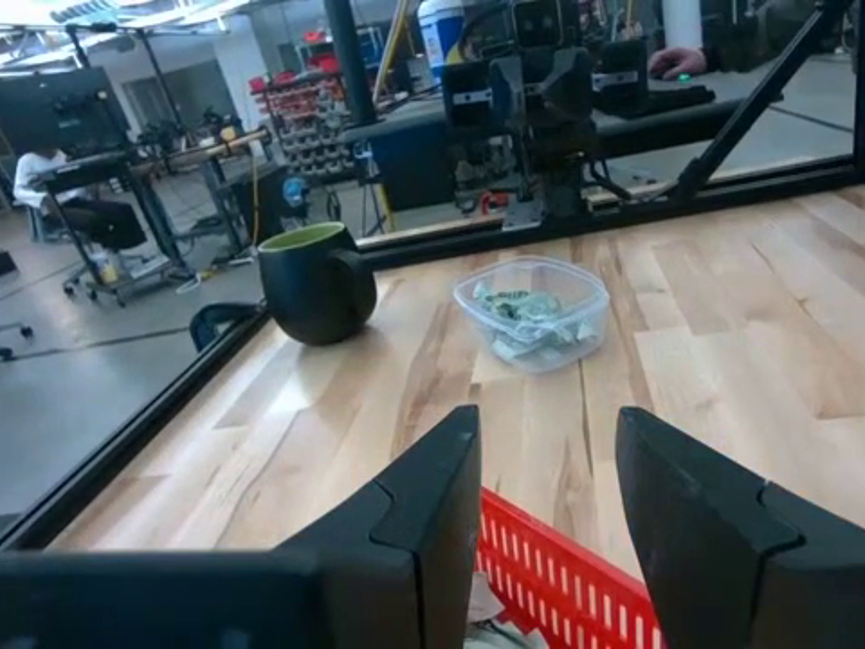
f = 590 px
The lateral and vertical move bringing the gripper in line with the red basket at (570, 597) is 1.8 centimeters to the right and 12.1 centimeters down.
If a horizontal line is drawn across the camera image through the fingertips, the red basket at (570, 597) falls below it.
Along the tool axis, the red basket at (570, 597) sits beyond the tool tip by 8.2 centimeters.
